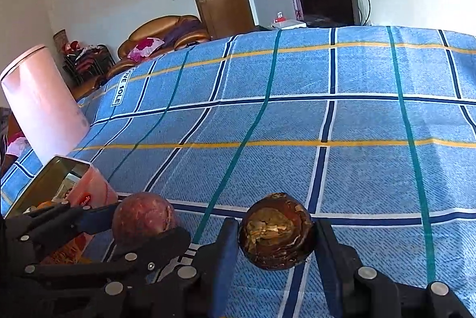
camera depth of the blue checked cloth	0.210 metres
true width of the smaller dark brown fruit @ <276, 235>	0.035 metres
